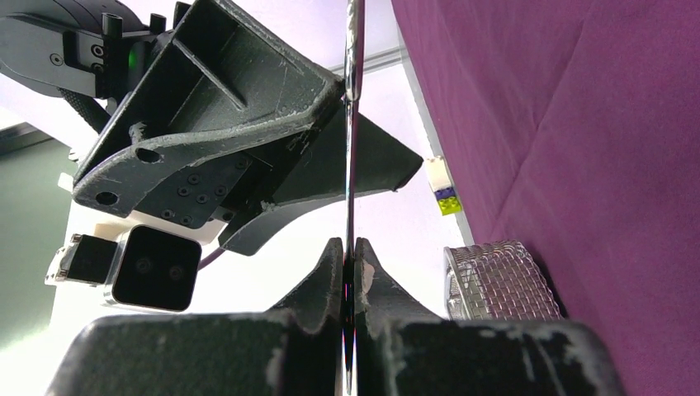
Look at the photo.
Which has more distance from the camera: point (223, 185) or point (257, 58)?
Point (223, 185)
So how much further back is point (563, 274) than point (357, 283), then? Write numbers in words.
Fourteen centimetres
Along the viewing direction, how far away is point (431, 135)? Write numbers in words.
Seventy centimetres
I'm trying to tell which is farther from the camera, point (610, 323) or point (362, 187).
Point (610, 323)
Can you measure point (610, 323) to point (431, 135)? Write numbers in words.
Fifty-four centimetres
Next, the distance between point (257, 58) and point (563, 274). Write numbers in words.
Twenty-three centimetres
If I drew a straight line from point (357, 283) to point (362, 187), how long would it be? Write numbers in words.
Five centimetres
